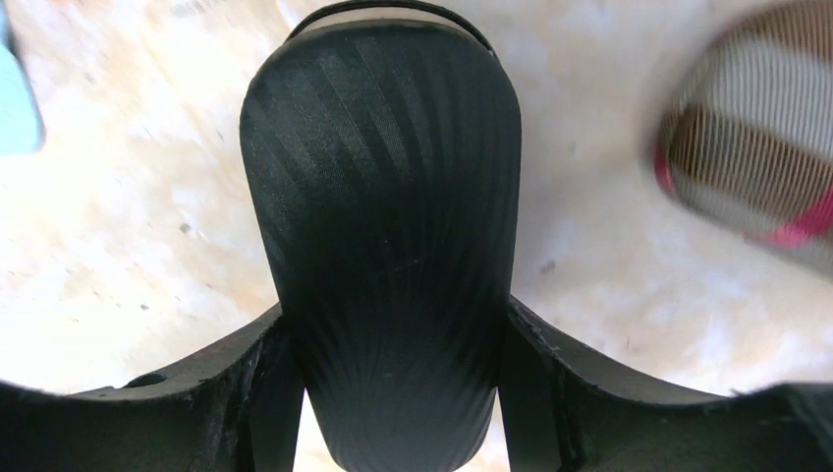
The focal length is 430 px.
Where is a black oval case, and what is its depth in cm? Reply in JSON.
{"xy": [383, 215], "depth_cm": 9.3}
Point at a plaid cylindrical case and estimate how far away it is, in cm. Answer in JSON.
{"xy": [755, 156], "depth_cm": 10.7}
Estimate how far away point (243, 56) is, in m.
0.124
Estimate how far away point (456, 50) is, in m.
0.082
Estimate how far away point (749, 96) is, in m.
0.105
